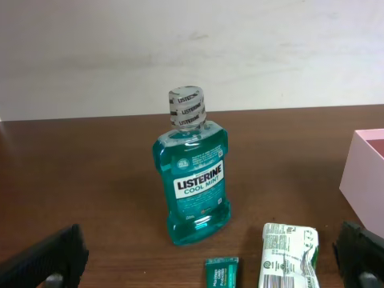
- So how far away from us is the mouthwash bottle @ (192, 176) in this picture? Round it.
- Approx. 10 inches
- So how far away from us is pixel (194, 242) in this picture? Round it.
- Approx. 12 inches
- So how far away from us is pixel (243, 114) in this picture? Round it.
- Approx. 23 inches
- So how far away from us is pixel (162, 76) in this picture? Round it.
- Approx. 23 inches
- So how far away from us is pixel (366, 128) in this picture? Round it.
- Approx. 19 inches
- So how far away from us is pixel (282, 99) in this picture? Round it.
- Approx. 23 inches
